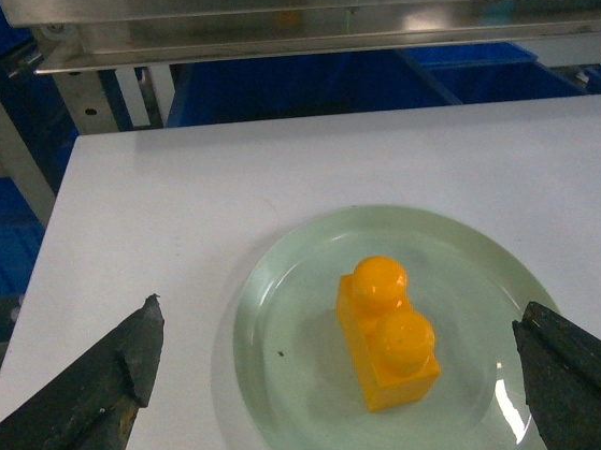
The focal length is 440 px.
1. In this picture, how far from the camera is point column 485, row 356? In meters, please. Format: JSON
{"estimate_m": 0.242}
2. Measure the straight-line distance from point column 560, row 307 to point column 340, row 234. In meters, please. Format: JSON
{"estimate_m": 0.144}
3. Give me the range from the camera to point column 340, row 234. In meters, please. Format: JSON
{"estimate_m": 0.295}
